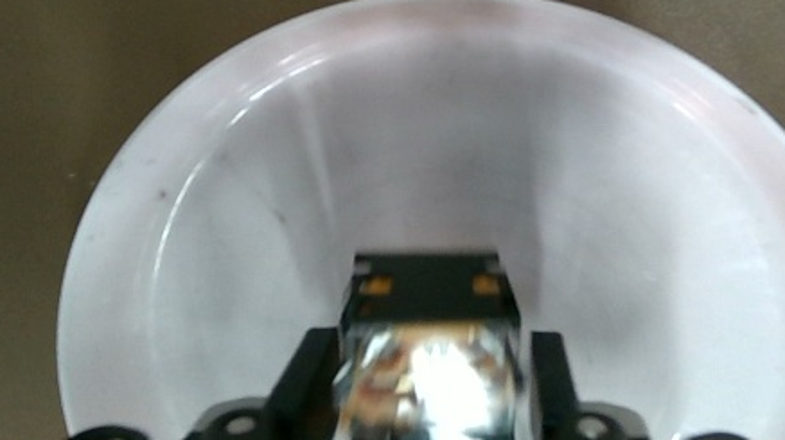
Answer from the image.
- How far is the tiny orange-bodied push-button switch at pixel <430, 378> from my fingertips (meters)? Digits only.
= 0.043
